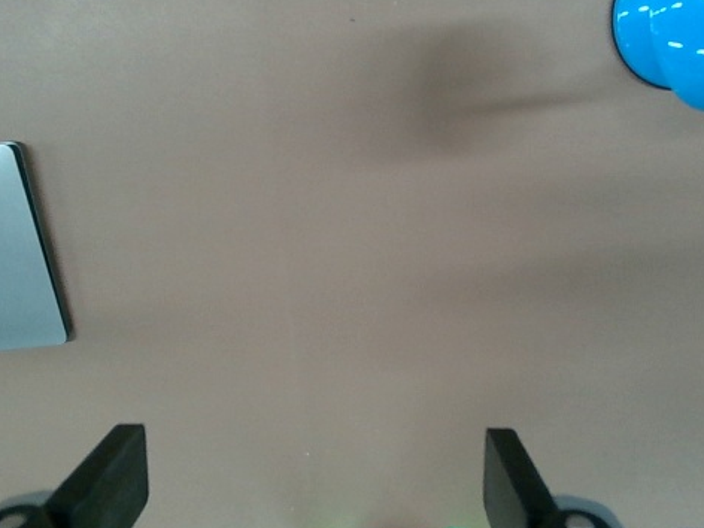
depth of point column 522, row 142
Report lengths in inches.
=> around 22.1 inches
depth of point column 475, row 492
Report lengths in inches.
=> around 27.2 inches
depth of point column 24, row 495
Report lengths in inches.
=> around 26.8 inches
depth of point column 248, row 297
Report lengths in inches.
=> around 23.9 inches
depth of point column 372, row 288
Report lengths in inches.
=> around 23.9 inches
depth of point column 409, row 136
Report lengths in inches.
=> around 21.9 inches
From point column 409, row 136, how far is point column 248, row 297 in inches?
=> around 9.2 inches
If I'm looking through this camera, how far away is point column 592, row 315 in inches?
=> around 24.4 inches
